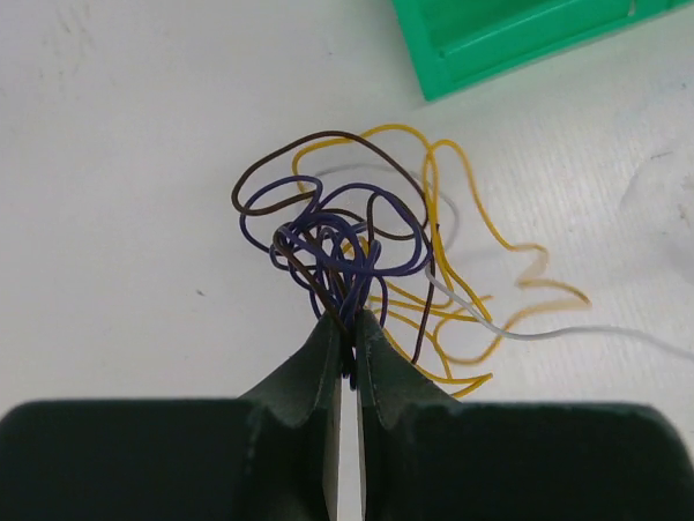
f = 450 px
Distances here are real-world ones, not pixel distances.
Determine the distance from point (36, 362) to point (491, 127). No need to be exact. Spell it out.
thirty-eight centimetres
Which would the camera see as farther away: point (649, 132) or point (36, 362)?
point (36, 362)
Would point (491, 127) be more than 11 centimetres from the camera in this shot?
yes
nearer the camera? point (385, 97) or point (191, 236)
point (385, 97)
